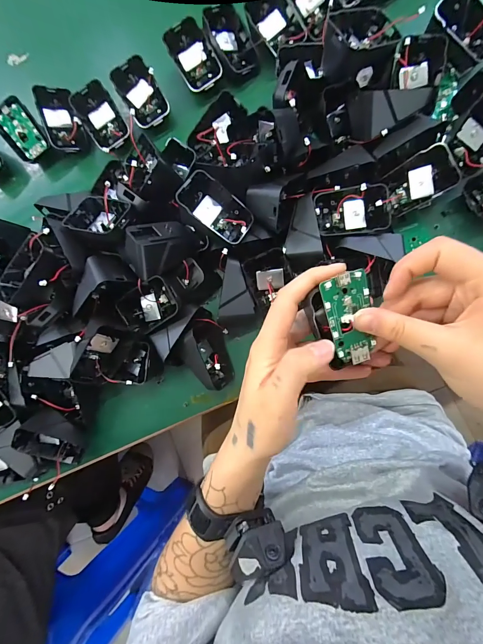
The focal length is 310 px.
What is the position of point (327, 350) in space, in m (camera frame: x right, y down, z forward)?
(0.055, 0.018, 0.198)

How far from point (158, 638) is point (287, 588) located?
0.120 m

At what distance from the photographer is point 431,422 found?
0.381 metres

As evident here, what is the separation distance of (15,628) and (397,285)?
0.691 meters

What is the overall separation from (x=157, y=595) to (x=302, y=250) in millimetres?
345

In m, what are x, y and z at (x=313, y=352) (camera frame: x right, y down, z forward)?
(0.046, 0.020, 0.197)

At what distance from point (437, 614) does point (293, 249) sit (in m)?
0.276

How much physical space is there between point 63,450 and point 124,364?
0.116 meters

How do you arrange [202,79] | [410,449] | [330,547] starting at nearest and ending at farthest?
[330,547], [410,449], [202,79]

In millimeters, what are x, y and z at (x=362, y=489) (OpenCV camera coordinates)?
(114, 158, 292)

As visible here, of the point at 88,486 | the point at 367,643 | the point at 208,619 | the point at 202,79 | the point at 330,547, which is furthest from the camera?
the point at 88,486

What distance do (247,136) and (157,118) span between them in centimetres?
12.8

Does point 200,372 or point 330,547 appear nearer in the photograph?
point 330,547

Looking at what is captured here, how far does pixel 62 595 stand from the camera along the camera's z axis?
608mm

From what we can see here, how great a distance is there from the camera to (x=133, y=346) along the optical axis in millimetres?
326

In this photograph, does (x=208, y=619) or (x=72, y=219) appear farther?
(x=72, y=219)

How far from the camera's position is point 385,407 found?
387 mm

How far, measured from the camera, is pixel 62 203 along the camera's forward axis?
337mm

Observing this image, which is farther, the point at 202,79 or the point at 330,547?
the point at 202,79

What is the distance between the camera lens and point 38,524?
502mm

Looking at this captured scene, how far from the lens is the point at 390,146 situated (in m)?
0.295

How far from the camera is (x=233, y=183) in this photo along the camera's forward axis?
296 millimetres

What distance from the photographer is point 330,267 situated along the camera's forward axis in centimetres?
20.7
